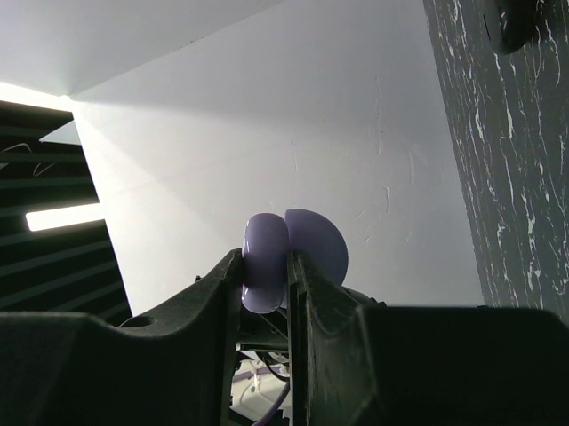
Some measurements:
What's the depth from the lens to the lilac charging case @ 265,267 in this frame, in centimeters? 14
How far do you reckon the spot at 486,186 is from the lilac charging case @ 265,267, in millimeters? 423
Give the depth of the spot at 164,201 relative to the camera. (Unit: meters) 0.94
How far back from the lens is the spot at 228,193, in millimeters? 872
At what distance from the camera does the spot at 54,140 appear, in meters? 1.10
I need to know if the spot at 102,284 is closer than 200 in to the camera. yes
